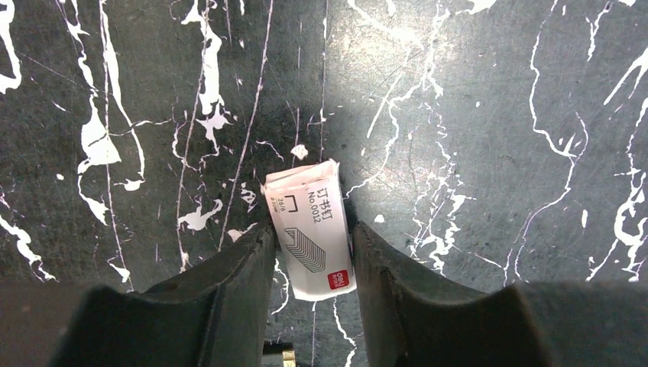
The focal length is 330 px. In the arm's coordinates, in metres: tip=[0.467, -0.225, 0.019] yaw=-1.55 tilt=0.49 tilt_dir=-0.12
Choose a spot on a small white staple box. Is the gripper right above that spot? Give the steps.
Small white staple box: at (302, 187)
Spot straight below the gripper: (312, 225)
Gap right in the picture: about -0.004 m
Gap up in the picture: about 0.027 m
Picture right, in the arm's axes = (cos(yaw), sin(yaw)) = (cos(-1.55), sin(-1.55)) = (0.021, -1.000)
Picture up, in the arm's axes = (-sin(yaw), cos(yaw)) = (1.000, 0.021)
Move = gap right * picture right + gap up * picture up = -0.004 * (0.021, -1.000) + 0.027 * (1.000, 0.021) = (0.027, 0.005) m
Target = tip + move = (0.467, -0.225) + (0.027, 0.005) = (0.494, -0.220) m
Length of the move = sqrt(0.027^2 + 0.005^2) = 0.027 m
Lined up (within 0.02 m)? 0.027 >= 0.02, so no
